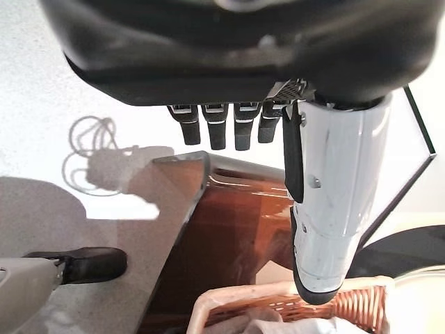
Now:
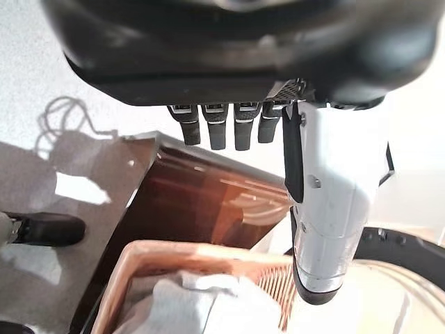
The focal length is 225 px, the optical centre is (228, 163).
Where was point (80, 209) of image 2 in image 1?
[120, 240]
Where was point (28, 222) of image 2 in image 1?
[71, 260]
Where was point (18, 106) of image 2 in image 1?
[48, 142]
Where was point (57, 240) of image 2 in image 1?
[101, 275]
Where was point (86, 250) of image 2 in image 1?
[130, 281]
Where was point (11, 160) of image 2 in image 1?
[47, 198]
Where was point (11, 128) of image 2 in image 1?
[44, 165]
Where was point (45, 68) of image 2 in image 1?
[69, 100]
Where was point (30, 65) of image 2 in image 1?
[55, 100]
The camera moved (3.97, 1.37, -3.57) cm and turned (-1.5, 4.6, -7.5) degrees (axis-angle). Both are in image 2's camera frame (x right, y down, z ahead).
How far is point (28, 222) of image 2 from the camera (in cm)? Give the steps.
In image 1: (71, 260)
Lens distortion: small
With the camera's turn undone = (71, 260) rotated by (1.5, -4.6, 7.5) degrees = (32, 236)
Disparity in y = 236 − 222 = 14 px
Pixels from centre = 236 − 163 = 73 px
Depth = (focal length × move down − pixels from centre × move ahead) ÷ disparity = (225 × 1.37 − 73 × (-3.57)) ÷ 14 = (308.25 − (-260.61)) ÷ 14 = 568.86 ÷ 14 = 40.6 cm
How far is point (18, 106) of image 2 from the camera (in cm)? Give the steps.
In image 1: (48, 142)
Lens distortion: small
With the camera's turn undone = (48, 142) rotated by (1.5, -4.6, 7.5) degrees = (21, 108)
Disparity in x = 21 − 18 = 3 px, too small to triangulate
Depth ≈ 44.0 cm
